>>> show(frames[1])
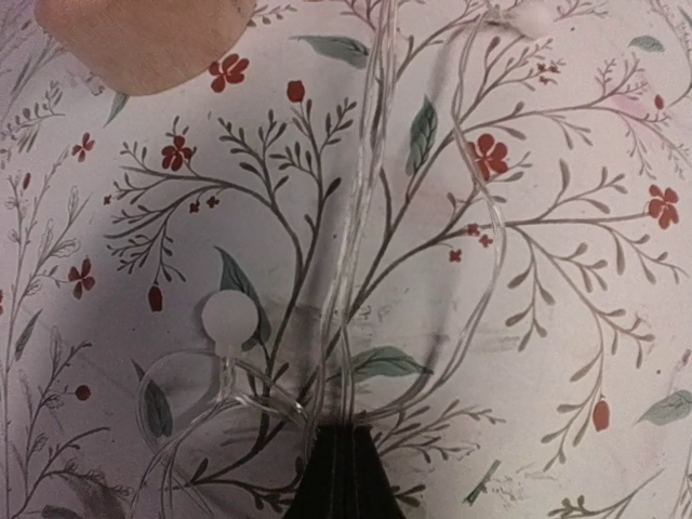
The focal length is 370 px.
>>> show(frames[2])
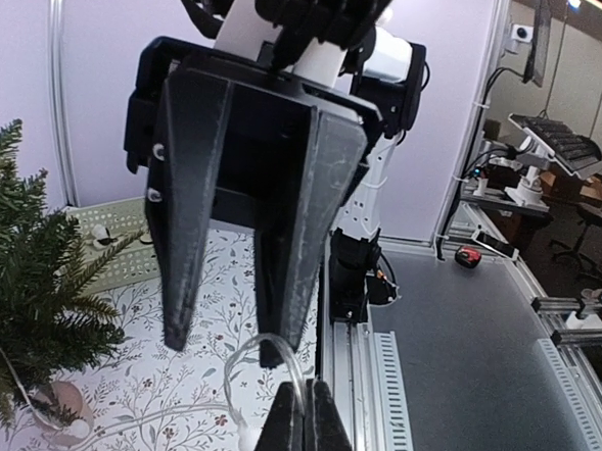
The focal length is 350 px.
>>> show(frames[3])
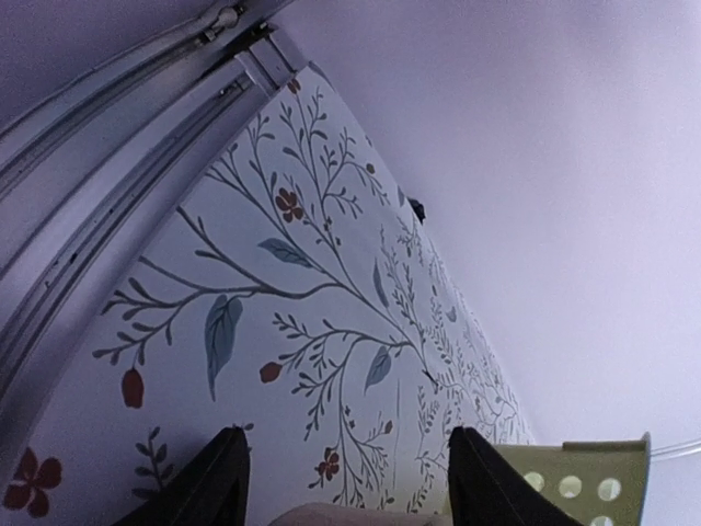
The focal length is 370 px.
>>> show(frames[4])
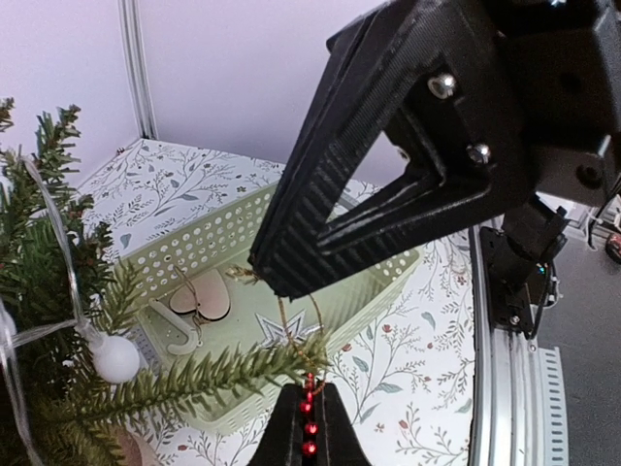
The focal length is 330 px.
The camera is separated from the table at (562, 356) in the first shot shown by 95 millimeters.
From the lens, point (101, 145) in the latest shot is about 595 millimeters away.
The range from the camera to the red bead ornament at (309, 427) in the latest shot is 68 millimeters.
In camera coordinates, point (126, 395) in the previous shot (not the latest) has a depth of 78 millimeters.
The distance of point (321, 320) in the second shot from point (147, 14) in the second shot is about 750 millimeters.
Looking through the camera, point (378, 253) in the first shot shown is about 105 millimeters away.
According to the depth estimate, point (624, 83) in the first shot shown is 108 millimeters from the camera.
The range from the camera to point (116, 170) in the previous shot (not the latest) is 106 millimeters.
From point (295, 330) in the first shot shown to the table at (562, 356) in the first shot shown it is 81 millimeters.
